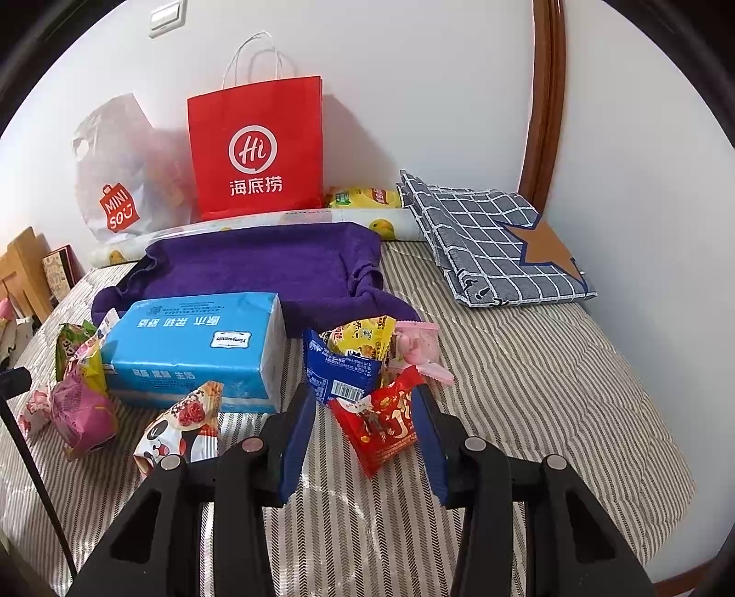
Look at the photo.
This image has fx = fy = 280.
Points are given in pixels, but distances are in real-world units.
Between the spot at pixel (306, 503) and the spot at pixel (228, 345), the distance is 0.112 meters.
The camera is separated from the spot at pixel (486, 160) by 0.508 meters.
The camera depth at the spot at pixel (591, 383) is 0.218 meters.
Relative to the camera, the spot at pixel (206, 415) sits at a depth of 0.129 meters.
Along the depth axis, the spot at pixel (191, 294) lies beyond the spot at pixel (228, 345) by 0.140 meters.
